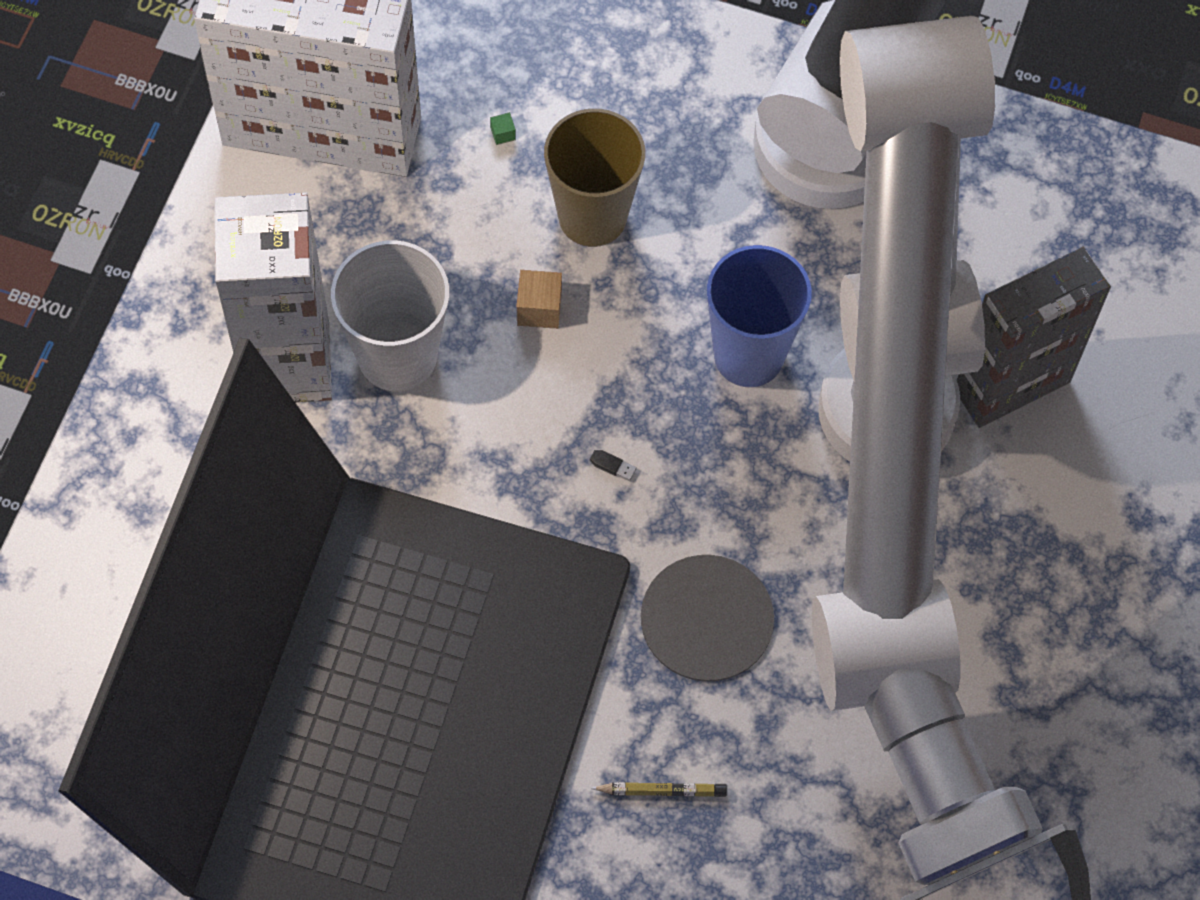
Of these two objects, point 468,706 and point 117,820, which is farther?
point 468,706

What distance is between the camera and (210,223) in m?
2.187

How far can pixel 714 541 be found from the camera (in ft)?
6.823

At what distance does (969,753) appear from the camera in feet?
6.139

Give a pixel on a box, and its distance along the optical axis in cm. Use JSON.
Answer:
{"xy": [275, 287], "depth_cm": 193.8}

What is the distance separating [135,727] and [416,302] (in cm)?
45.8

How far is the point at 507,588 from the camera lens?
204.8cm

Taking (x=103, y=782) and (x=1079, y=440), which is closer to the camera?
(x=103, y=782)

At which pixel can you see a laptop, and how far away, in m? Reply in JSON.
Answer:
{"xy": [339, 678], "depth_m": 2.014}

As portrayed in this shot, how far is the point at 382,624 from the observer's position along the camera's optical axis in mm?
2033

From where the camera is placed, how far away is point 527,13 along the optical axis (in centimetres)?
227.6

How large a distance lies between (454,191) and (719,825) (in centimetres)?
58.4

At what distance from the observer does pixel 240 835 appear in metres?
1.964

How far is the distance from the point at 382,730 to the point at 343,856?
0.101 metres

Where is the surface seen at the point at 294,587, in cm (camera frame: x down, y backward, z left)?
(10.6, -202.3, 23.5)

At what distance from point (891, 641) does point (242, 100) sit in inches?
27.69

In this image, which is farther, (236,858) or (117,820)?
(236,858)

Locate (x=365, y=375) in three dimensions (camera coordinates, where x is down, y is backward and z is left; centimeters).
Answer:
(-6.0, -212.5, 18.9)

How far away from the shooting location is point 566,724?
6.574ft
